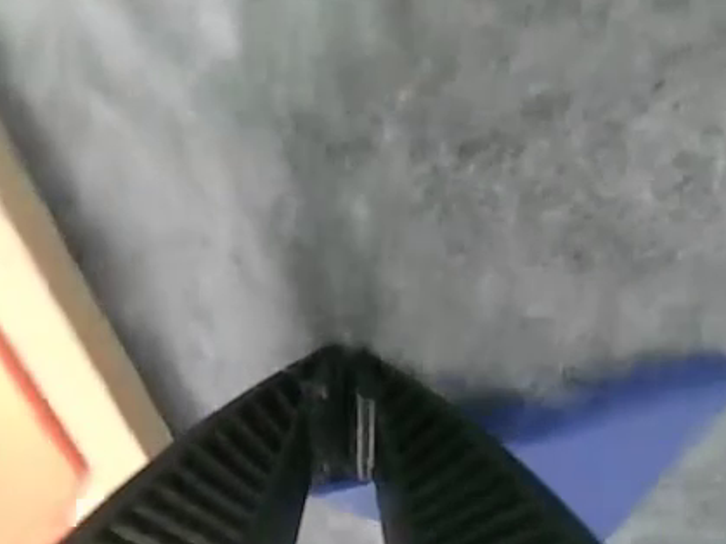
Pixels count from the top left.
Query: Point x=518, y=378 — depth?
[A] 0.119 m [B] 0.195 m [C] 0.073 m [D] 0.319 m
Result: A
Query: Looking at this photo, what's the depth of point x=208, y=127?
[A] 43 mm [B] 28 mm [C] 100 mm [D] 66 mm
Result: C
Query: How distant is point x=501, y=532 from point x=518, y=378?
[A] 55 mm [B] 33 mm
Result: B
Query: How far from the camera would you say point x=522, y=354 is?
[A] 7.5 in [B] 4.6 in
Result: B
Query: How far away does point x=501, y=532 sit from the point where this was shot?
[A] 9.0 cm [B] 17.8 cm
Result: A
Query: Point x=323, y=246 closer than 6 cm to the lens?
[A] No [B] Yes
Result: A
